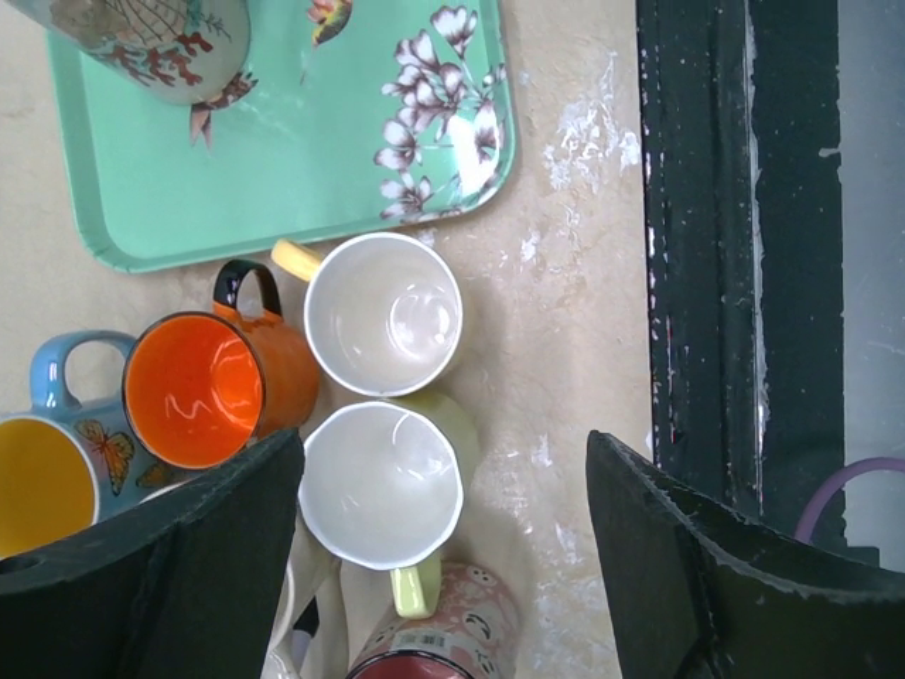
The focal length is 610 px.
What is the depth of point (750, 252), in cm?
36.4
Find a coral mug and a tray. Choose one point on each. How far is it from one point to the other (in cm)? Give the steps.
Coral mug: pixel (222, 371), depth: about 40.7 cm
Tray: pixel (359, 149), depth: about 39.7 cm
Gap in the image plane: about 17.3 cm
Depth gap = 40.7 - 39.7 = 1.0 cm
Total distance = sqrt(gap in the image plane^2 + depth gap^2) = sqrt(17.3^2 + 1.0^2) = 17.3 cm
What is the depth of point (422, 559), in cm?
28.8
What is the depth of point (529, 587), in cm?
39.6
